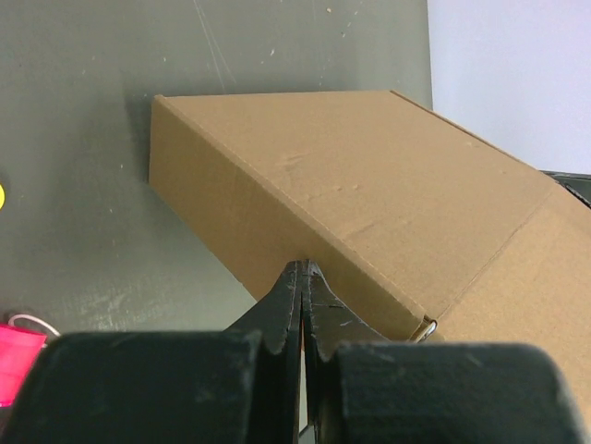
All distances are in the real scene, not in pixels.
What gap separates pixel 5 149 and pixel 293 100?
170 millimetres

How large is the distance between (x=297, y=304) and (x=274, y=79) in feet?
0.93

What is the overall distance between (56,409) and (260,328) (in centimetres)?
5.2

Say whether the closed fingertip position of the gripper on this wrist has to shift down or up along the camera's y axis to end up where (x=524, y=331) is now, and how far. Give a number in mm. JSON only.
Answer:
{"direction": "down", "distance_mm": 22}

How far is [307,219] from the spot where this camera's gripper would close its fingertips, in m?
0.02

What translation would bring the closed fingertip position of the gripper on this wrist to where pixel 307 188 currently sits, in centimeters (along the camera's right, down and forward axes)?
(0.2, -3.5, 1.8)

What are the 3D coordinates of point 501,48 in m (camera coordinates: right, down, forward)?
(0.378, -0.326, 0.668)

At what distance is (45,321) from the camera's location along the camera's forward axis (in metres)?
0.19

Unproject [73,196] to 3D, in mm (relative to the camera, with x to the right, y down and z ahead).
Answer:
(-126, -15, 199)

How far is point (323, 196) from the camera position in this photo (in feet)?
0.54

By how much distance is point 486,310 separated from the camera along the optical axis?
13.7 cm

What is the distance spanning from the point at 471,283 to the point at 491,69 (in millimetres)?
692

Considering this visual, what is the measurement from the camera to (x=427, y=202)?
0.19m

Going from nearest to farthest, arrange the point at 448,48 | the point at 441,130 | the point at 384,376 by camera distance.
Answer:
the point at 384,376 < the point at 441,130 < the point at 448,48

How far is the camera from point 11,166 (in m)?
0.18

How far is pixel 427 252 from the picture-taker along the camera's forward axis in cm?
15.4

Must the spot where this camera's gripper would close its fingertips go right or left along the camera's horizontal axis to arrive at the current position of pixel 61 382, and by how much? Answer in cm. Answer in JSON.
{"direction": "left", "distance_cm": 2.2}

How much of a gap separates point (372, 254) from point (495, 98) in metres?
0.69

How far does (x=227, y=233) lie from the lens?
185 mm

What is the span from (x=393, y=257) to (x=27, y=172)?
0.607 feet

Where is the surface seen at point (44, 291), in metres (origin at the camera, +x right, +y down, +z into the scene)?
(-0.135, 0.037, 0.189)

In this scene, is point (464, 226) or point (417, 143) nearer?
point (464, 226)

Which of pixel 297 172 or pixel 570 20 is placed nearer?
pixel 297 172

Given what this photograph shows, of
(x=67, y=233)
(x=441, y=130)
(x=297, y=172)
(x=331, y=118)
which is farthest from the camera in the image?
(x=441, y=130)

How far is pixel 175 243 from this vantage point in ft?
0.83

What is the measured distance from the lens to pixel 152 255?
0.24m

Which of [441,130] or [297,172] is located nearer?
[297,172]
